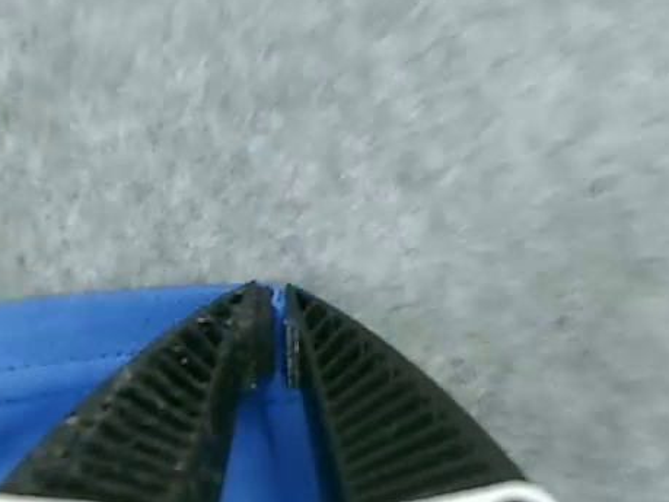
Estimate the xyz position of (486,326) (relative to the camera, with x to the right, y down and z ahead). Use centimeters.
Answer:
(3.6, 1.8, 16.0)

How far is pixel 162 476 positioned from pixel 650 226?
137mm

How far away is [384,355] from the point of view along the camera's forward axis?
11.2cm

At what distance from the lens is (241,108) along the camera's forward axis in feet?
0.470

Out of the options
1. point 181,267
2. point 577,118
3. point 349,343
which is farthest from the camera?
point 577,118

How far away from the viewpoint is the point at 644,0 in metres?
0.167

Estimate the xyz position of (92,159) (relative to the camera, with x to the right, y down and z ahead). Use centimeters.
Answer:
(-5.1, -1.9, 13.6)

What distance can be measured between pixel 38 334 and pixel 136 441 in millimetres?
46

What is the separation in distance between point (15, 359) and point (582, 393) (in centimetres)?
12.9

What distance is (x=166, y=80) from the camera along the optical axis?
139 millimetres

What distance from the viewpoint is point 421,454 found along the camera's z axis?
0.300ft

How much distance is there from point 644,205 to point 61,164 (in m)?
0.139

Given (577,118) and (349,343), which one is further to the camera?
(577,118)

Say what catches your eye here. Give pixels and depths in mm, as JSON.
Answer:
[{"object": "blue shirt", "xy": [21, 364], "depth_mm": 125}]

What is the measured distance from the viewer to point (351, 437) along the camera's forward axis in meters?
0.095

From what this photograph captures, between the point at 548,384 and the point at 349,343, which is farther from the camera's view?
the point at 548,384

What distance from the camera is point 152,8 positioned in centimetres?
13.8

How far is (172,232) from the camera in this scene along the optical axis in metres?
0.141
